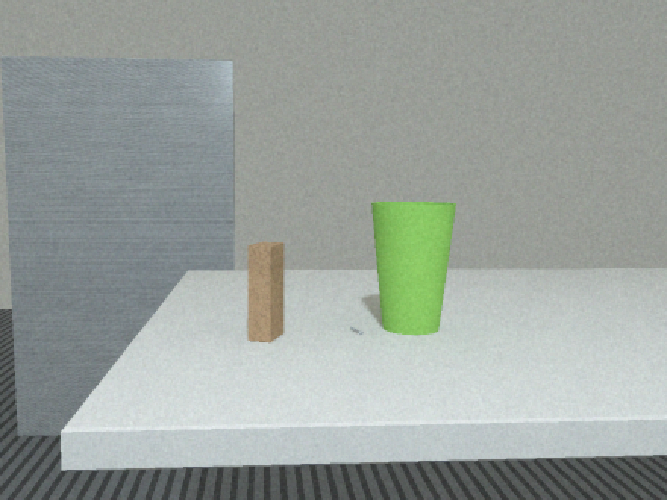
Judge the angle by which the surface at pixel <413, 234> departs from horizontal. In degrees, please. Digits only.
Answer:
84
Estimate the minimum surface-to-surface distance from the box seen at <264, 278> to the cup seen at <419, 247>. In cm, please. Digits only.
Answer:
10.1
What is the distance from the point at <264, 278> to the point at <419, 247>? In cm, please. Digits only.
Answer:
16.3
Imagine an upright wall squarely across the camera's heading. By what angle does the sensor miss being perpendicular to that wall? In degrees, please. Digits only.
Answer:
84
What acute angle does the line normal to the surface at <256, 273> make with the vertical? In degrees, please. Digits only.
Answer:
90
